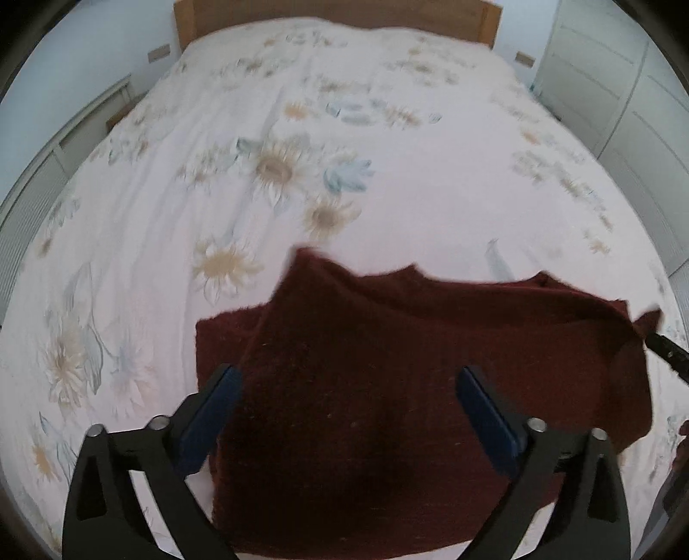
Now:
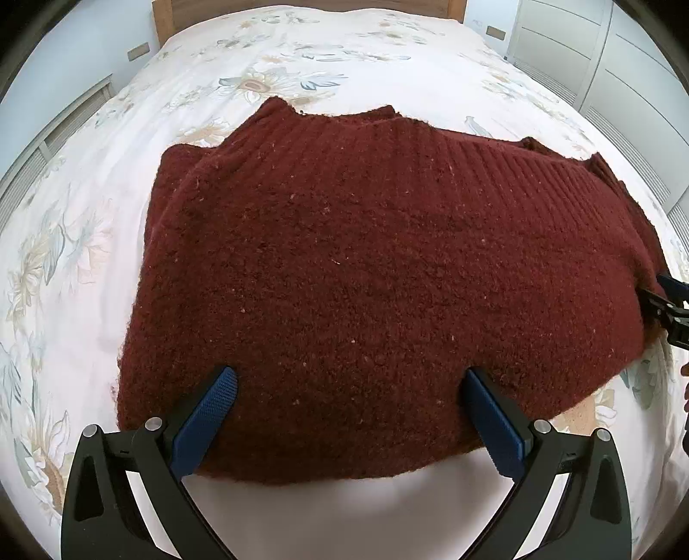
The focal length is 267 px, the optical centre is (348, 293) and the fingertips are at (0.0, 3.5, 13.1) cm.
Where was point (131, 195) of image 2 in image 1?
[164, 317]
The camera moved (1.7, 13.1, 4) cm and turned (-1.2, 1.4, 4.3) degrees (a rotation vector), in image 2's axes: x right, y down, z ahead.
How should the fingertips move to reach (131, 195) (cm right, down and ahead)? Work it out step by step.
Same point in image 1: (164, 317)
Lens distortion: too large to triangulate
Estimated depth ≈ 17.2 cm
Right of the camera ≈ -20.2 cm
Down from the camera ≈ -9.1 cm
Offset = (right, down, depth) - fingertips = (-20.2, -9.1, 17.2) - (0.0, 3.5, 13.1) = (-20.2, -12.6, 4.1) cm
Between the fingers? no
